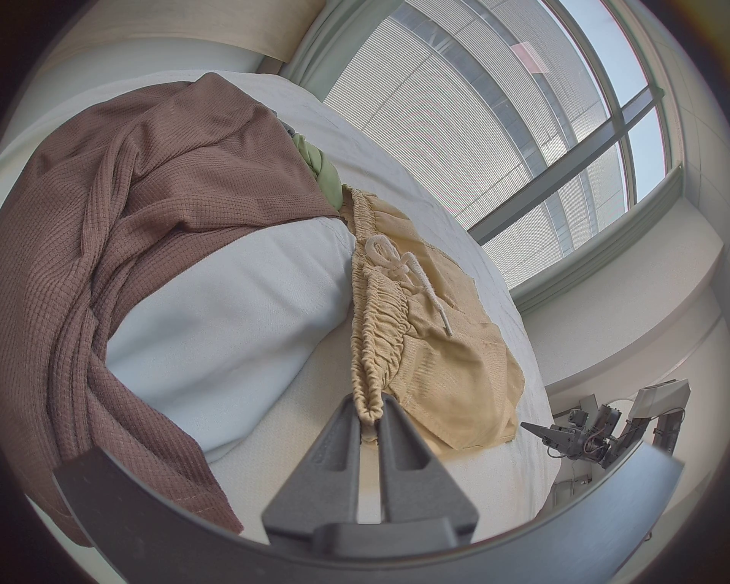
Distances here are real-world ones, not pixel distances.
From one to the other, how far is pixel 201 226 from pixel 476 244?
56.81 inches

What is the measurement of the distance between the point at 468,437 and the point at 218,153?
310 millimetres

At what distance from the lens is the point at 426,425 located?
0.11m

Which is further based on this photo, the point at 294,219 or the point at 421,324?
the point at 294,219

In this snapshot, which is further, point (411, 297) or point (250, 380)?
point (411, 297)

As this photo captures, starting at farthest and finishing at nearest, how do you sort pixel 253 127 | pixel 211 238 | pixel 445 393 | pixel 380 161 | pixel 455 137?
pixel 455 137 > pixel 380 161 > pixel 253 127 > pixel 445 393 > pixel 211 238

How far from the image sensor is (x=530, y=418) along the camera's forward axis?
37.9cm

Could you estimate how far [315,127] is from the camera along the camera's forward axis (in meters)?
0.40

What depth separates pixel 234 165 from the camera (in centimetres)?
12.2

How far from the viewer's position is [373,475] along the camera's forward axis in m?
0.12

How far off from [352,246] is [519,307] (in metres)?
2.08

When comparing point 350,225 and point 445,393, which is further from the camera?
point 350,225

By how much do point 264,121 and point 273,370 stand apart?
24.0 centimetres

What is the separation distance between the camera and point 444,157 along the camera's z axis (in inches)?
39.42

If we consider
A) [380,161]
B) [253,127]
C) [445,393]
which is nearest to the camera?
[445,393]

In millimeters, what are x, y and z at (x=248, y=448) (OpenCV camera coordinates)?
(-69, 92, 87)

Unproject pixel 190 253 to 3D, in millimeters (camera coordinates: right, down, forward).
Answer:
(-86, -19, 77)

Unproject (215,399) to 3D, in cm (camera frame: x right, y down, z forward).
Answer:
(-7.7, 5.5, 7.9)

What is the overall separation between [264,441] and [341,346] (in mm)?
96

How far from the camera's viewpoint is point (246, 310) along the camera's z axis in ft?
0.31

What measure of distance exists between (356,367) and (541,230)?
1.88 metres

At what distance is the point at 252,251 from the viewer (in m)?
0.10

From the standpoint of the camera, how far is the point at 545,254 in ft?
4.45
